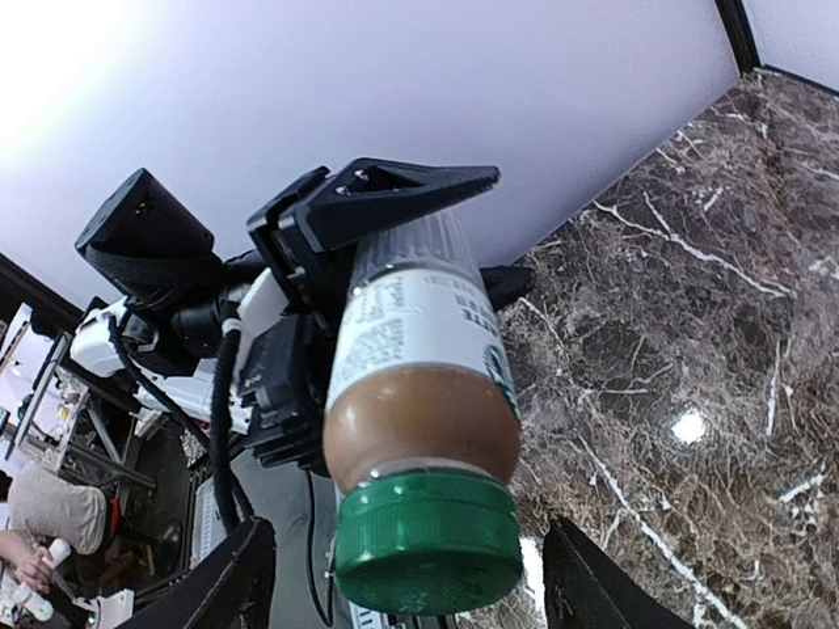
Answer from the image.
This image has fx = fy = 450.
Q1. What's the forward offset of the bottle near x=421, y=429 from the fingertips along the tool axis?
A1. 1.3 cm.

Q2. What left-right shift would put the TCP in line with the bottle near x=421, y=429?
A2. Right: 0.3 cm.

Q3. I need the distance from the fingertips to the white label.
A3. 5.9 cm.

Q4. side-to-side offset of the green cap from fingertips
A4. Right: 0.3 cm.

